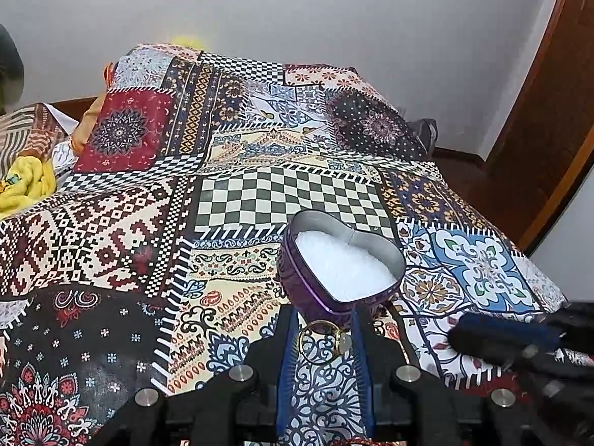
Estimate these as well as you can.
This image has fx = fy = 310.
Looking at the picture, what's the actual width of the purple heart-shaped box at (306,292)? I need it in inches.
3.4 inches
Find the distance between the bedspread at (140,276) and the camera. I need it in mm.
213 millimeters
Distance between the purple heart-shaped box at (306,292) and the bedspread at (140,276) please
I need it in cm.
13.3 centimeters
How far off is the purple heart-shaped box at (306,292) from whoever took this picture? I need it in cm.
20.6 centimeters
